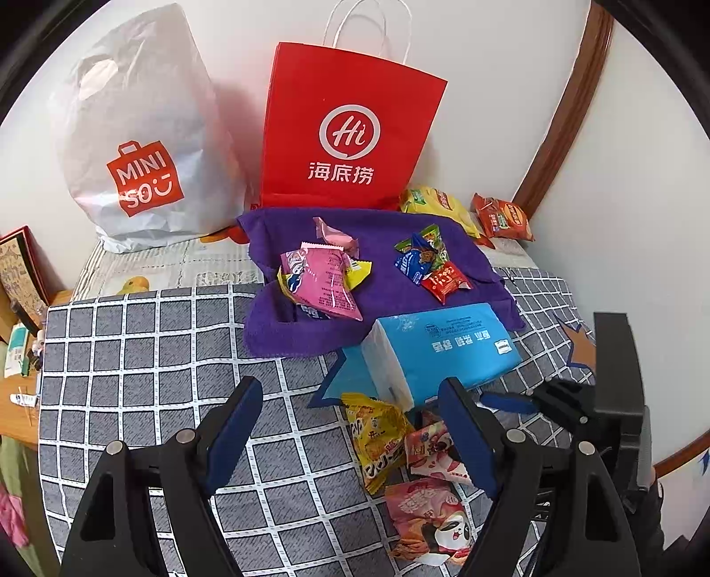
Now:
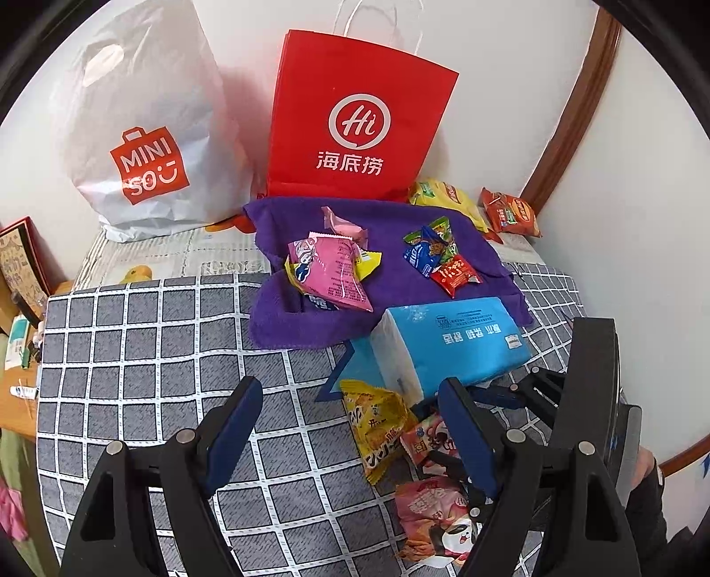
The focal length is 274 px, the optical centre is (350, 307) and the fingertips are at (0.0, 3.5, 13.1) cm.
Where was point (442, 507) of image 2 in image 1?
[433, 505]
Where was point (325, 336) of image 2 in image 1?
[316, 345]
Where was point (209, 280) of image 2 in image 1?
[204, 291]
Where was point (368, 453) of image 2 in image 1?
[368, 463]
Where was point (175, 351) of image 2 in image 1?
[172, 360]
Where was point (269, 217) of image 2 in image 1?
[262, 228]
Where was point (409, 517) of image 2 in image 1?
[401, 518]
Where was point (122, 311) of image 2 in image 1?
[120, 321]
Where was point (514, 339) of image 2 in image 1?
[504, 344]
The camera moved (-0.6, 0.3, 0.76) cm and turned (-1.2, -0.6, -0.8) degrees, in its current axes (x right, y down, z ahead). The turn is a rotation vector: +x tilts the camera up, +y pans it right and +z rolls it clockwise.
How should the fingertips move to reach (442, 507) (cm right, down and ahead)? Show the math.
Same point in image 1: (433, 505)
Lens distortion: too large to triangulate
Estimated depth ≈ 14.9 cm
Right of the camera ≈ 6.6 cm
Down from the camera ≈ 14.2 cm
From the fingertips = (right, down, depth) - fingertips = (6.6, 14.2, 14.9) - (0.0, 3.5, 13.1) = (6.6, 10.7, 1.8) cm
Between the fingers? no
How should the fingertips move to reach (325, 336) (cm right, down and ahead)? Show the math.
Same point in image 1: (316, 345)
Lens distortion: small
Without the rotation = (316, 345) rotated by (1.2, 0.6, 0.8) degrees = (319, 339)
Parallax in x = 319 - 325 = -6 px, too small to triangulate
Estimated depth ≈ 25.1 cm
Right of the camera = (x - centre x) · depth / focal length = (325 - 350) · 25.1 / 274 = -2.3 cm
Down from the camera = (y - centre y) · depth / focal length = (336 - 307) · 25.1 / 274 = 2.7 cm
From the fingertips = (right, down, depth) - fingertips = (-2.3, 2.7, 25.1) - (0.0, 3.5, 13.1) = (-2.3, -0.8, 12.0) cm
Between the fingers? no
